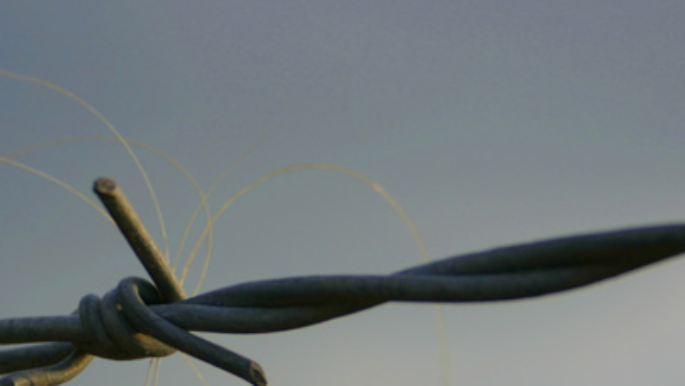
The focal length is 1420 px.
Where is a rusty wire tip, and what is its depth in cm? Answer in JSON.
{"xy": [140, 240], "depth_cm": 14.5}
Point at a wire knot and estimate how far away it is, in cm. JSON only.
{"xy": [131, 317], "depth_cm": 14.7}
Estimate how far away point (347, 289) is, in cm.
13.7
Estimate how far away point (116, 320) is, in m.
0.148
